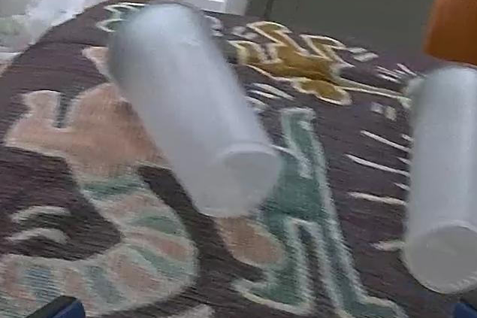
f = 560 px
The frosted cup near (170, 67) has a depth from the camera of 34.5 centimetres.
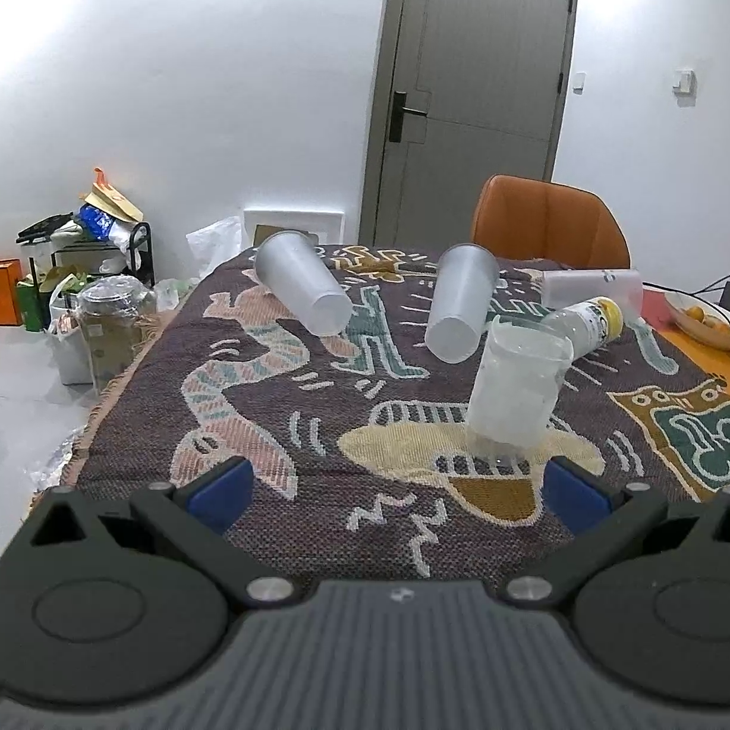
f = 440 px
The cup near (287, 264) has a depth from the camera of 49.1 centimetres.
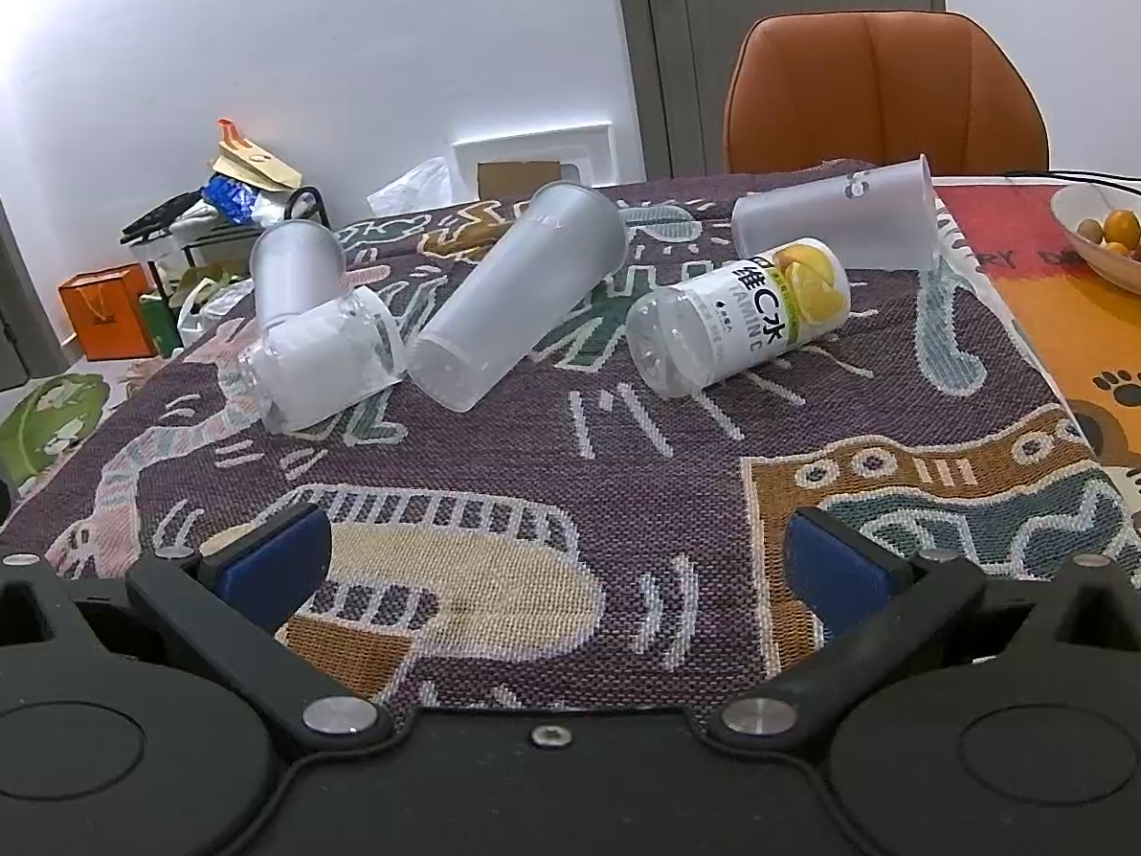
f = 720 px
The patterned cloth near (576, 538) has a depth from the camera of 32.8 centimetres.
